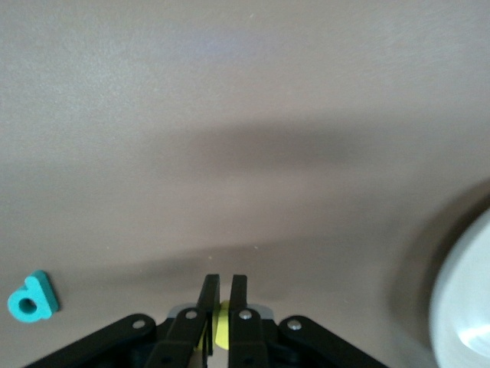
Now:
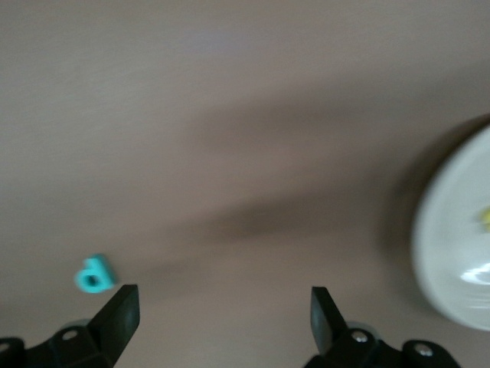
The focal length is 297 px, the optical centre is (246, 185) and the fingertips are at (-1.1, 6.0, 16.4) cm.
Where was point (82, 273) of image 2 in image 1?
[19, 294]
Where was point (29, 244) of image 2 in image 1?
out of view
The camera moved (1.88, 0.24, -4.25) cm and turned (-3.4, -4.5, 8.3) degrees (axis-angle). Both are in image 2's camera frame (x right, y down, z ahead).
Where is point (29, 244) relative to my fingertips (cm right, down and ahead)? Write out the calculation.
Same point in image 1: out of view, so can't triangulate
Depth by eye ~ 24.3 cm
Right of the camera ~ -18.0 cm
Down from the camera ~ 4.9 cm
From the fingertips = (right, down, depth) - fingertips = (-18.0, 4.9, 24.3) - (-1.1, 6.0, 16.4) = (-16.9, -1.1, 7.9) cm
Between the fingers? no
